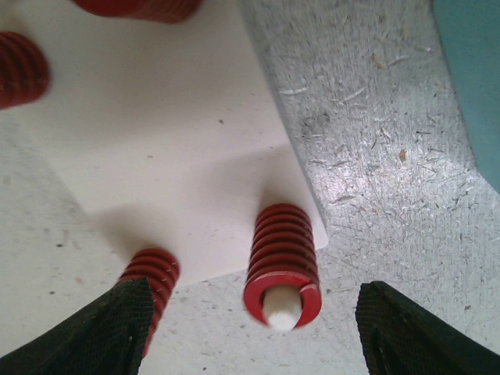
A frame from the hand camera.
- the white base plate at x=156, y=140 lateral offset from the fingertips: left by 4.8 centimetres
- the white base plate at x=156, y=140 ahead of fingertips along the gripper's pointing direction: 6.8 centimetres
